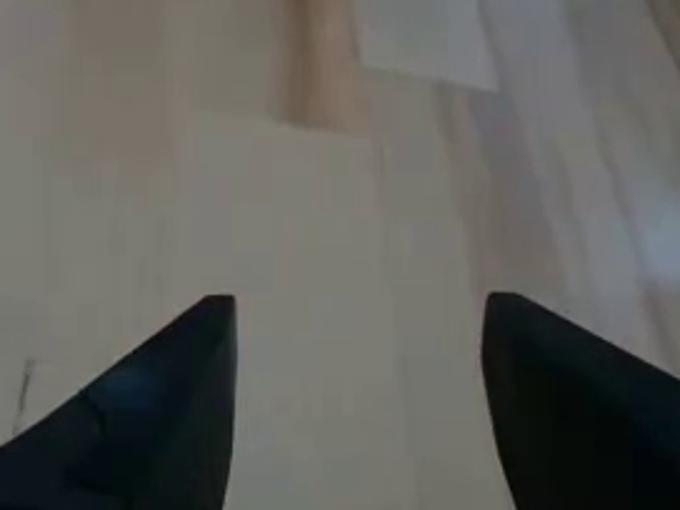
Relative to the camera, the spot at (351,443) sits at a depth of 15.6 centimetres.
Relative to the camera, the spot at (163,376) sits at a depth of 7.8 centimetres.
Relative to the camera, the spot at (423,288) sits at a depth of 18.1 centimetres.
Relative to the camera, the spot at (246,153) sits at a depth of 18.2 centimetres.
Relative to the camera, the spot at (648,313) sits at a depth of 20.2 centimetres.
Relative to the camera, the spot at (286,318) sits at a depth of 16.4 centimetres.
